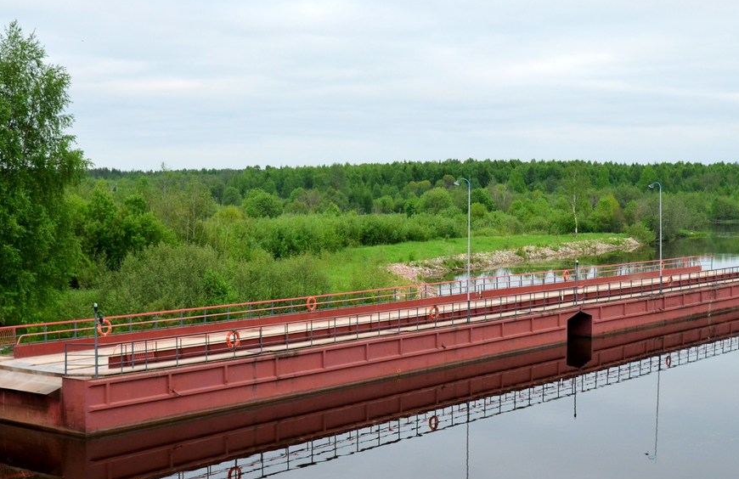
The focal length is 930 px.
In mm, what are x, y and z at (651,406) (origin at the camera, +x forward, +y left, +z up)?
(35834, -10840, -6417)

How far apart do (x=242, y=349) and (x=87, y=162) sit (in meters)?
16.8

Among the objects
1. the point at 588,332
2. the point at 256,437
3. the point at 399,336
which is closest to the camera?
the point at 256,437

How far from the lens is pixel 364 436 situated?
3062 cm

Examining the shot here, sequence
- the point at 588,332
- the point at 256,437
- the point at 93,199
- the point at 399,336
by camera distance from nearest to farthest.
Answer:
the point at 256,437 → the point at 399,336 → the point at 588,332 → the point at 93,199

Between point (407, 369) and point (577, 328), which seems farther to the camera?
point (577, 328)

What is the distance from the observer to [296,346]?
36.3 metres

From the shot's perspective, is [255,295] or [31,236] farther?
[255,295]

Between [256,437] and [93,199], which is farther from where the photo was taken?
[93,199]

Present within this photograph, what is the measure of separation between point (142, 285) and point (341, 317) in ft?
42.0

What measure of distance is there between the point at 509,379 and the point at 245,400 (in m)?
13.4

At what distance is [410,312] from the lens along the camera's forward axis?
4685cm

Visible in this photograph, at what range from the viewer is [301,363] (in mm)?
34940

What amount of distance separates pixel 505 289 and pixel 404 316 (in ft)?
31.8

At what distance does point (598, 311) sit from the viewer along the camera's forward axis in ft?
168

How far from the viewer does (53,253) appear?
44084mm

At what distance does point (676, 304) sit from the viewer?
5835cm

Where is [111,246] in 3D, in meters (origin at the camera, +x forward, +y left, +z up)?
(63.89, 17.90, -0.50)

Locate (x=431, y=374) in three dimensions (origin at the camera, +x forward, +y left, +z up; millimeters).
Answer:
(40648, -2736, -5909)

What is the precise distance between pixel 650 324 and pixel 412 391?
2361 centimetres

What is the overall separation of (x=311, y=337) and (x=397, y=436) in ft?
24.9

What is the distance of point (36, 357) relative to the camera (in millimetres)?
33721

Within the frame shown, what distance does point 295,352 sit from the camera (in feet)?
114
